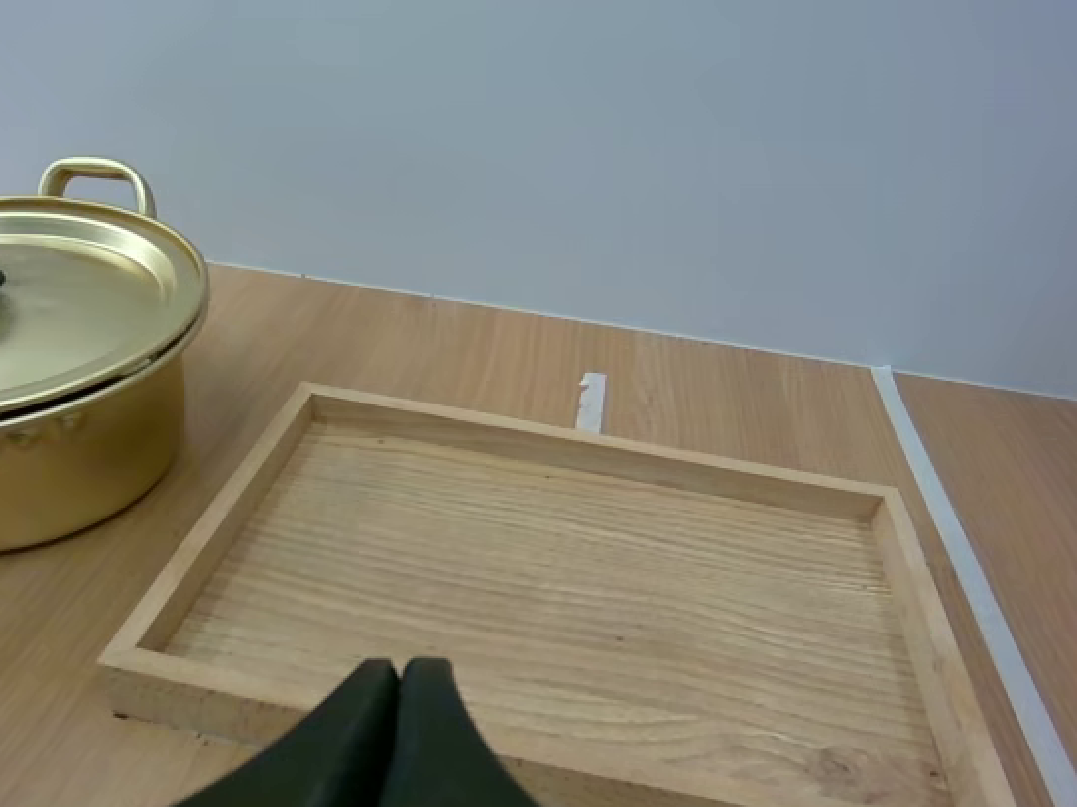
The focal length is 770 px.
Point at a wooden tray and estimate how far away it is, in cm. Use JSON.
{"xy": [526, 576], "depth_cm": 28.3}
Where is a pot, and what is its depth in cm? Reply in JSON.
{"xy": [10, 459], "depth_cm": 24.7}
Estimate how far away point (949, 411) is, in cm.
41.8
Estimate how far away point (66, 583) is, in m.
0.27
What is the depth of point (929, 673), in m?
0.26
